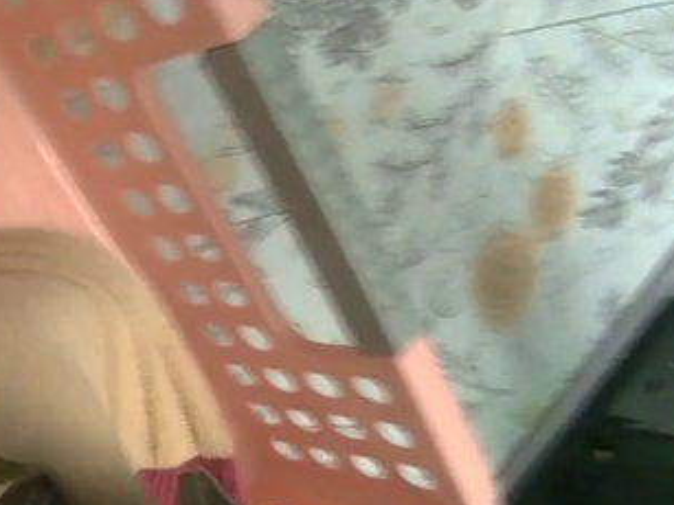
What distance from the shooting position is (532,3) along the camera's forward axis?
0.392 metres

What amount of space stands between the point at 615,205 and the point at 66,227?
10.51 inches

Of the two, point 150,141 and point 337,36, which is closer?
point 150,141

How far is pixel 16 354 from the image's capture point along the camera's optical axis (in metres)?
0.130

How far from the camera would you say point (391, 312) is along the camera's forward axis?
0.218m

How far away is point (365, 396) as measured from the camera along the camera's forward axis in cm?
24.0

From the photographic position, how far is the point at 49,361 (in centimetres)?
13.2

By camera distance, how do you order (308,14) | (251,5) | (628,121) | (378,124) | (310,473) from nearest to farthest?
(251,5), (310,473), (308,14), (378,124), (628,121)

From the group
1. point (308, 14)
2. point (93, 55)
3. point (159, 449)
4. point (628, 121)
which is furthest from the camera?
point (628, 121)

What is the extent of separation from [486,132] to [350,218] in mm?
179

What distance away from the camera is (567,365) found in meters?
0.421

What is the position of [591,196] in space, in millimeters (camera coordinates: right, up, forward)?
(101, 21, 425)

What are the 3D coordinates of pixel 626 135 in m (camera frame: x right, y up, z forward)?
(0.118, 0.047, 0.441)

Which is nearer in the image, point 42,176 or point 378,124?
point 42,176

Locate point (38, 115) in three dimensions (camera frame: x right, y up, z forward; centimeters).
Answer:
(-7.7, 3.6, 23.9)

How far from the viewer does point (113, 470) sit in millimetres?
129

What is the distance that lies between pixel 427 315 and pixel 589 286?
0.333 ft

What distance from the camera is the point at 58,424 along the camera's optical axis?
0.419 ft

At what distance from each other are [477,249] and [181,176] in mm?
177

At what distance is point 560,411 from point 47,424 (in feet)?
1.048

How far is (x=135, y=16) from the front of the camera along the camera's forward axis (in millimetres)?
197

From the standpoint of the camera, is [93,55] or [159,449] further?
[93,55]

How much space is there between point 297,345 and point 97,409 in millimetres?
114
